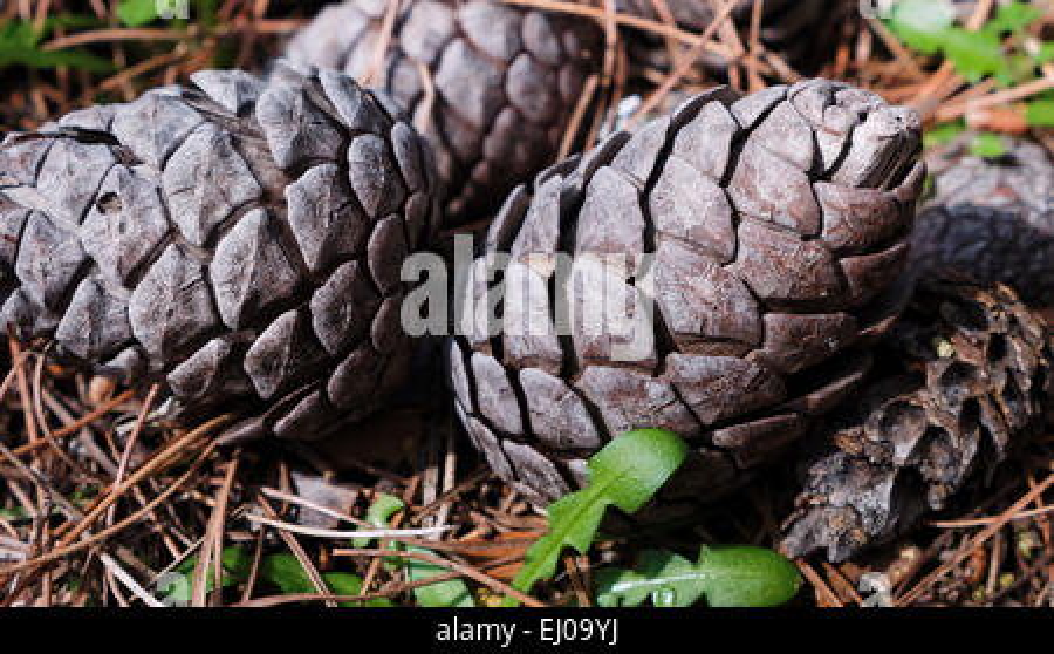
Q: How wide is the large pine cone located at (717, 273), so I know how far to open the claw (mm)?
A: About 61 millimeters, judging by the image.
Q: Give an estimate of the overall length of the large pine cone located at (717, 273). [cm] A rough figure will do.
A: About 9 centimeters, I think.
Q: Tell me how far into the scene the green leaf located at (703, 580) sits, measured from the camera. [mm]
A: It's about 239 millimeters away.
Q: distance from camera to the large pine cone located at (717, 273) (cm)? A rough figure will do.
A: Looks like 22 centimeters.
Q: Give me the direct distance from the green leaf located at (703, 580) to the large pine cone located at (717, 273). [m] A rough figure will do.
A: ~0.06 meters
